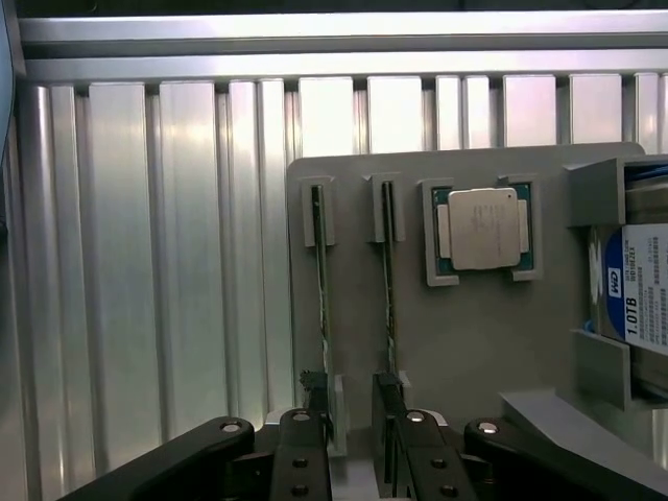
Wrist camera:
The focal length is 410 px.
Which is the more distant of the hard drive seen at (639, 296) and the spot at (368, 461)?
spot at (368, 461)

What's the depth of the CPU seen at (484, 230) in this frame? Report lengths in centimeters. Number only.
22.0

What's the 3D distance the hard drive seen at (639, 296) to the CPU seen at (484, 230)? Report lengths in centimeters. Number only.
7.8

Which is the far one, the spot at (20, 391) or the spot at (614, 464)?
spot at (20, 391)

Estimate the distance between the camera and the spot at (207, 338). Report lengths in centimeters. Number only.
24.1

